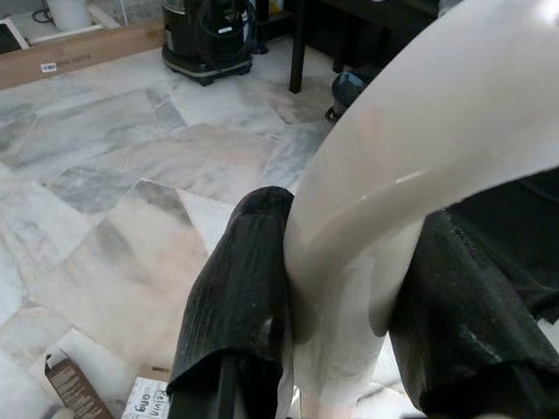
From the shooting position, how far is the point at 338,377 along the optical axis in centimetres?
9.1

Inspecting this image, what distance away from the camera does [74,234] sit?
97.3cm

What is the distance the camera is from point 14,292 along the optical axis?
86.1 cm

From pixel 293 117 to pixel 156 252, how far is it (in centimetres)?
69.3

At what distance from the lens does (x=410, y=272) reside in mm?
68

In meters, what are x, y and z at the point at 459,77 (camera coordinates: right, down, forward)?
(0.035, -0.026, 0.075)

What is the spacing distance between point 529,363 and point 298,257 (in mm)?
57

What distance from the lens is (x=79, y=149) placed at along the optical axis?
1188mm

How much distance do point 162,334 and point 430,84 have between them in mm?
842

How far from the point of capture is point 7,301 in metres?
0.847

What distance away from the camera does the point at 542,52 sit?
0.066 m

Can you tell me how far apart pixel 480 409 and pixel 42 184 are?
1.227 meters

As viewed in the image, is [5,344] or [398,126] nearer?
[398,126]

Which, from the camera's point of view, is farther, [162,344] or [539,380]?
[162,344]

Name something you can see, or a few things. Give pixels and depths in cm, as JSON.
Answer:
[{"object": "dustpan handle", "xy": [425, 151], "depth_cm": 7.8}]

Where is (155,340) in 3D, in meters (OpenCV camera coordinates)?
(-0.259, 0.272, 0.810)

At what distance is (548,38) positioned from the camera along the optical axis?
0.066 m

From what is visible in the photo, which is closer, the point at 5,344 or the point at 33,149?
the point at 5,344
